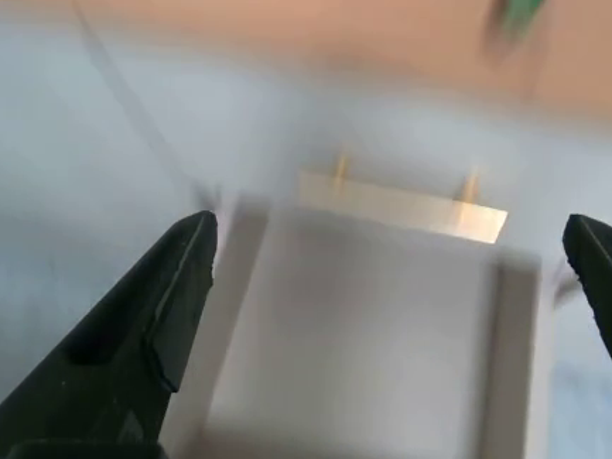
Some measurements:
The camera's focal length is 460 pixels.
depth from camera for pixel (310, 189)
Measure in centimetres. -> 36.0 centimeters
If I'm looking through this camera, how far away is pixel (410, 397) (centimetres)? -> 54.1 centimeters
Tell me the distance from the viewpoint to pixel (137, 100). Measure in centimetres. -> 29.9 centimeters
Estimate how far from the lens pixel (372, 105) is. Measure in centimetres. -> 24.0 centimeters
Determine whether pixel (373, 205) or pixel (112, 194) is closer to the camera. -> pixel (373, 205)
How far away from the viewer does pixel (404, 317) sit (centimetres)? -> 57.2 centimeters
